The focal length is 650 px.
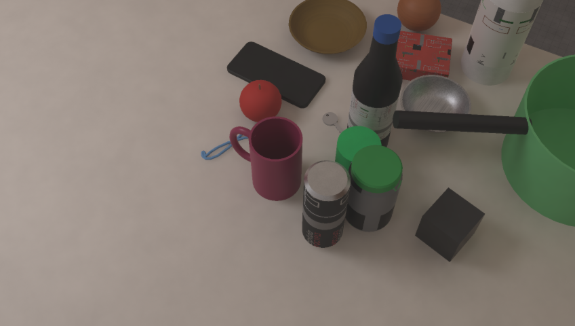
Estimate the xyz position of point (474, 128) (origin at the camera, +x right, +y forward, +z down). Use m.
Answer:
(0.226, 0.786, -0.041)

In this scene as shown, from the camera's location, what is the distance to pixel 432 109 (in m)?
0.944

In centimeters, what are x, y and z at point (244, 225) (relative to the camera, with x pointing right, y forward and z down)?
(-5.6, 85.2, 8.1)

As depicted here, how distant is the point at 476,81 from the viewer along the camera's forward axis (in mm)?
974

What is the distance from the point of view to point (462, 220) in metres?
0.793

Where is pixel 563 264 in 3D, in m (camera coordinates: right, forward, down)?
(0.348, 0.822, 0.128)

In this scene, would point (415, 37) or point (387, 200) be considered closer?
point (387, 200)

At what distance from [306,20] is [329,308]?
468 millimetres

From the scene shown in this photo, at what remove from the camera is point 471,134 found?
926 millimetres

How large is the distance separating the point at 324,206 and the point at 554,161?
28.3 cm

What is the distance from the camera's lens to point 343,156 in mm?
822

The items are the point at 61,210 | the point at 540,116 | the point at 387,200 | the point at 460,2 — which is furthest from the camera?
the point at 460,2

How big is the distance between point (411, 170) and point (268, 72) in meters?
0.261

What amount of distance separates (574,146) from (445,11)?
1181 millimetres

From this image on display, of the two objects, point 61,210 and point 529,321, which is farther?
point 61,210

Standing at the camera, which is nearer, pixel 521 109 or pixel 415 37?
pixel 521 109

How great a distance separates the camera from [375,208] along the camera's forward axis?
0.784 metres

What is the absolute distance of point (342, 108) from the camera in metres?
0.951

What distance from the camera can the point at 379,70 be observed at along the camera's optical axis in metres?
0.767

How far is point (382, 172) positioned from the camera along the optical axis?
0.758 meters

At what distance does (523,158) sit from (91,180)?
0.571 metres

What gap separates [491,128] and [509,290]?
0.659 feet

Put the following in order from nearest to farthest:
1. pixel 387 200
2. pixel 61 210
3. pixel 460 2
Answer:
1. pixel 387 200
2. pixel 61 210
3. pixel 460 2
